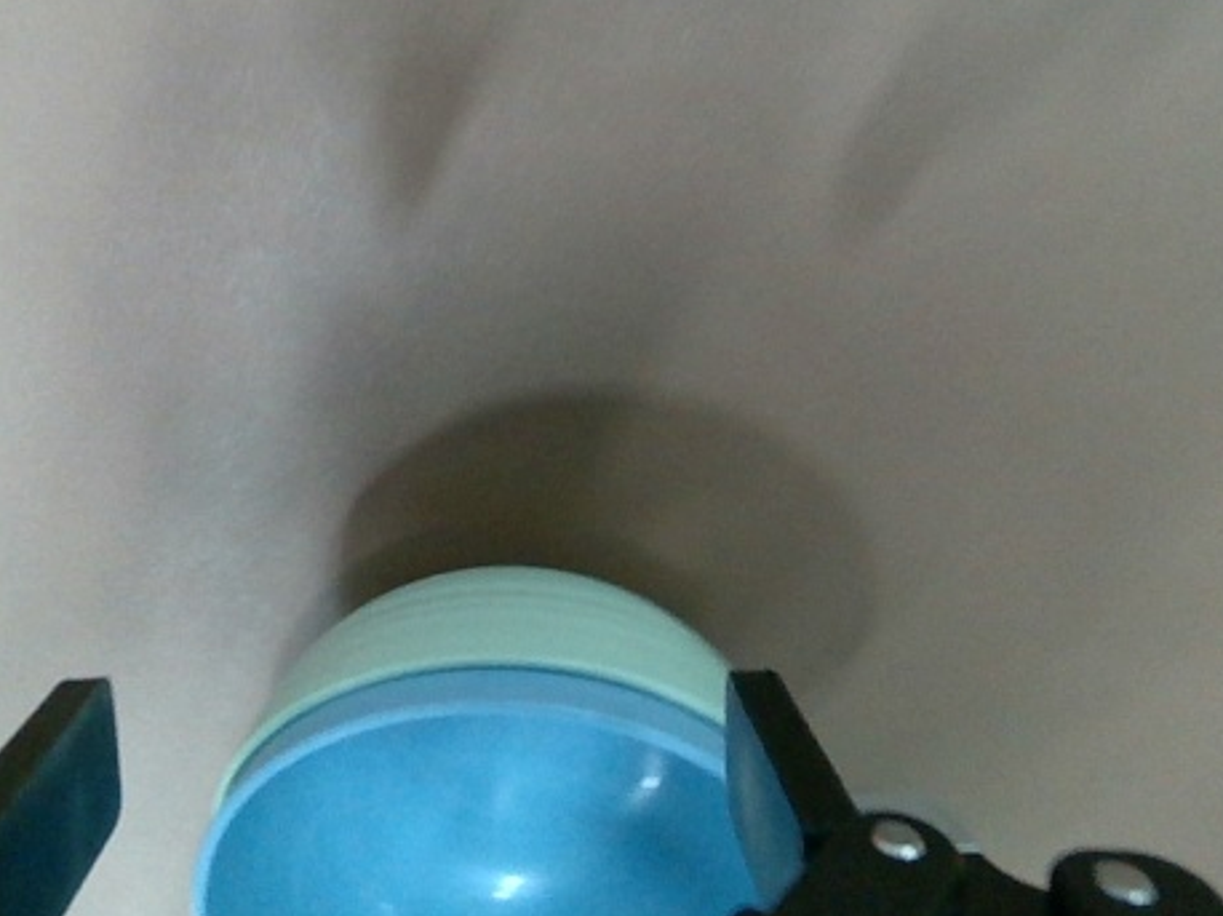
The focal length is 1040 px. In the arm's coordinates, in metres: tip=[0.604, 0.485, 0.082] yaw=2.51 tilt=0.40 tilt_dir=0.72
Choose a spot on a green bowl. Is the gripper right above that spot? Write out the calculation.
Green bowl: at (503, 642)
Spot straight below the gripper: (476, 390)
Offset right in the picture ~ 0.010 m
Offset up in the picture ~ -0.022 m
Picture right, in the arm's axes = (cos(yaw), sin(yaw)) = (cos(2.51), sin(2.51)) = (-0.807, 0.590)
Picture up, in the arm's axes = (-sin(yaw), cos(yaw)) = (-0.590, -0.807)
Move = offset right * picture right + offset up * picture up = 0.010 * (-0.807, 0.590) + (-0.022) * (-0.590, -0.807) = (0.005, 0.024) m
Target = tip + move = (0.604, 0.485) + (0.005, 0.024) = (0.609, 0.509) m
Distance to move = sqrt(0.005**2 + 0.024**2) = 0.025 m
Lined up (within 0.02 m)? 0.025 >= 0.02, so no
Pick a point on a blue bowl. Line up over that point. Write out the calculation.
Blue bowl: at (490, 842)
Spot straight below the gripper: (476, 390)
Offset right in the picture ~ 0.005 m
Offset up in the picture ~ -0.117 m
Picture right, in the arm's axes = (cos(yaw), sin(yaw)) = (cos(2.51), sin(2.51)) = (-0.807, 0.590)
Picture up, in the arm's axes = (-sin(yaw), cos(yaw)) = (-0.590, -0.807)
Move = offset right * picture right + offset up * picture up = 0.005 * (-0.807, 0.590) + (-0.117) * (-0.590, -0.807) = (0.065, 0.097) m
Target = tip + move = (0.604, 0.485) + (0.065, 0.097) = (0.669, 0.582) m
Distance to move = sqrt(0.065**2 + 0.097**2) = 0.117 m
Lined up before the move (within 0.02 m)? 0.117 >= 0.02, so no
